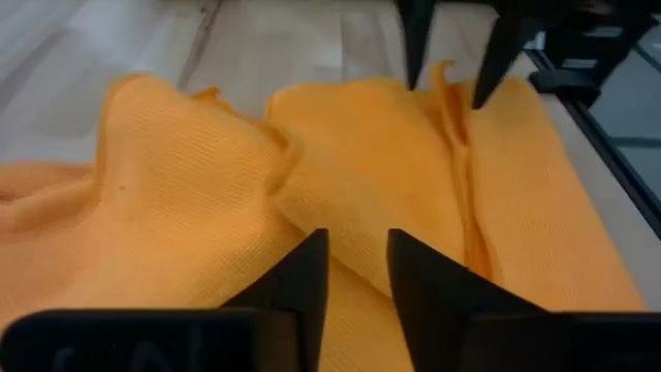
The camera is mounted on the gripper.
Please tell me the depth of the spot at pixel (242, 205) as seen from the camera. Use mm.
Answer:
about 136 mm
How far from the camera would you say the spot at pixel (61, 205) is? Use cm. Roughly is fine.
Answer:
about 16 cm
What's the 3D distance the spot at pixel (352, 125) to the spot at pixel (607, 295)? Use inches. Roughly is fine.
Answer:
about 7 in
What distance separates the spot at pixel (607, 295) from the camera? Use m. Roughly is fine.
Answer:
about 0.16 m
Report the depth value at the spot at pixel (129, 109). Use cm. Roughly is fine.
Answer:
about 15 cm
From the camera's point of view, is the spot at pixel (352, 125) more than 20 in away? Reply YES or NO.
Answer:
NO
